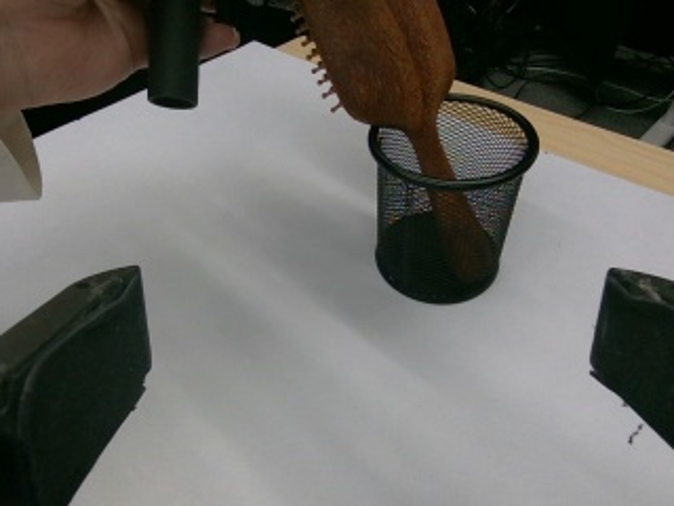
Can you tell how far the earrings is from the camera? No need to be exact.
not found
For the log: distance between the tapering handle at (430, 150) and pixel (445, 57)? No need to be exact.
49 millimetres
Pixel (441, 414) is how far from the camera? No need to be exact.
241 millimetres
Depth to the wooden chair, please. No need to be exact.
not in frame
